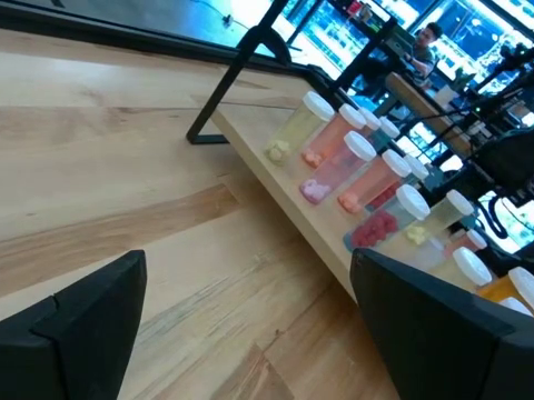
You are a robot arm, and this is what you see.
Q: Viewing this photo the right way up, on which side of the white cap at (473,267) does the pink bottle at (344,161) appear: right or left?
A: left
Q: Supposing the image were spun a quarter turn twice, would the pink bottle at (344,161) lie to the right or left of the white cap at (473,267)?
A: right
